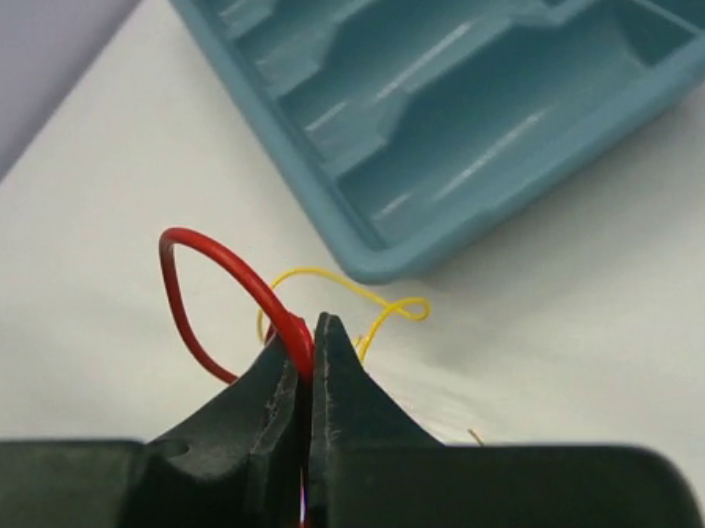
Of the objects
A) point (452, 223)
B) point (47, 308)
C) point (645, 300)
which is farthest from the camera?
point (47, 308)

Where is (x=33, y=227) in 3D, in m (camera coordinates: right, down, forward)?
(-0.342, -0.040, 0.653)

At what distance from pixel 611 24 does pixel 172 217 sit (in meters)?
0.40

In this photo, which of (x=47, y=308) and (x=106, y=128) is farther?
(x=106, y=128)

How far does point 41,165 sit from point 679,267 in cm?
66.3

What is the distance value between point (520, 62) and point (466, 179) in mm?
95

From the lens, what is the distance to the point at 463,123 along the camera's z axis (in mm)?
462

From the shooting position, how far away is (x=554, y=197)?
17.23 inches

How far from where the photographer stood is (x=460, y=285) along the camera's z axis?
0.43 m

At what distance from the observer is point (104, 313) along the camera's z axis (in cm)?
54.3

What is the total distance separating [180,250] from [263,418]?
1.593 feet

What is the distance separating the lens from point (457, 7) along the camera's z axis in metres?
0.54

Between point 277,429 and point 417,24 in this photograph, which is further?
point 417,24

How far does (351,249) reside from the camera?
0.36 m

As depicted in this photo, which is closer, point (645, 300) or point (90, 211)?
point (645, 300)

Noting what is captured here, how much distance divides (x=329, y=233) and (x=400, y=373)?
10.8 cm

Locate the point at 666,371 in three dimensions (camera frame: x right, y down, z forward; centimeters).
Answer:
(17.6, 6.0, 35.3)

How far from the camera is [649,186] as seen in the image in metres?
0.42

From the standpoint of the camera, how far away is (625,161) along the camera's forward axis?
0.43m

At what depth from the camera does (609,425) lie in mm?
349

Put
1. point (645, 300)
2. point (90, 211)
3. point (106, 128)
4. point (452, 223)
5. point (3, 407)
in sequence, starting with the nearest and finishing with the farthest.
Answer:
1. point (452, 223)
2. point (645, 300)
3. point (3, 407)
4. point (90, 211)
5. point (106, 128)

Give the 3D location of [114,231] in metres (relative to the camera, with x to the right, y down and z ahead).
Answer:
(-0.232, -0.032, 0.597)

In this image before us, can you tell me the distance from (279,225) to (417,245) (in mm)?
201
